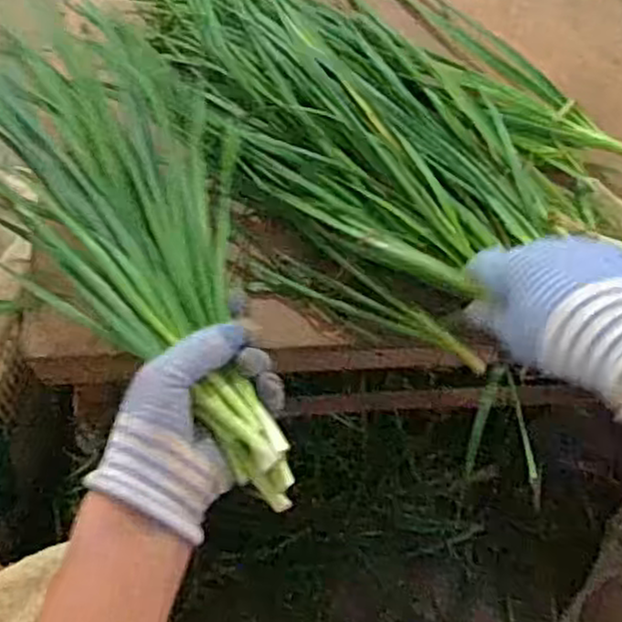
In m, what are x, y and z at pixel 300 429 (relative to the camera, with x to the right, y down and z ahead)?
(-0.016, 0.138, 0.878)

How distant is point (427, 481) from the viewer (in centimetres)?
87.6

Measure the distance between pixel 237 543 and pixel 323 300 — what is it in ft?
1.342

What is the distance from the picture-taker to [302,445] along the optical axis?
2.887ft

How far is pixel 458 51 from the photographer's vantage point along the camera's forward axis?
0.691 meters

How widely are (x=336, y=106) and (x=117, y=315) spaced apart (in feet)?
0.927

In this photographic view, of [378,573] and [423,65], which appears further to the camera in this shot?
[378,573]

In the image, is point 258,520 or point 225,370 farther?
point 258,520

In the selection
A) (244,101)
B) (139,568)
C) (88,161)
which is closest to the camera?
(139,568)

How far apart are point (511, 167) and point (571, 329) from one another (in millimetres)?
211

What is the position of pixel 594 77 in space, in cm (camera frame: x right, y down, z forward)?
(27.1, -22.7, 70.7)

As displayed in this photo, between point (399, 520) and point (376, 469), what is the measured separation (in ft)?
0.201

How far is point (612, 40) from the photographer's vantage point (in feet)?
2.382

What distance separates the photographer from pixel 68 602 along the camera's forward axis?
37.1 cm

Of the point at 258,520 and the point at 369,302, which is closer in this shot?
the point at 369,302

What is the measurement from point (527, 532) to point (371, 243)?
52.3 cm

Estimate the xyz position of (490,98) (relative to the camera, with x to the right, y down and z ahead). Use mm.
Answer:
(156, -188, 636)

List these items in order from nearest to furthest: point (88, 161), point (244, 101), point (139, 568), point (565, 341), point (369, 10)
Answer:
point (139, 568) → point (565, 341) → point (88, 161) → point (244, 101) → point (369, 10)

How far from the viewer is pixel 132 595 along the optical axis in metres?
0.378

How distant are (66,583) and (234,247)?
310 mm

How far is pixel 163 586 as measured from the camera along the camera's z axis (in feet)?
1.285

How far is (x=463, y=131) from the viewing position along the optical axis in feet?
2.008

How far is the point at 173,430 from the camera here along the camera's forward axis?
0.401 metres
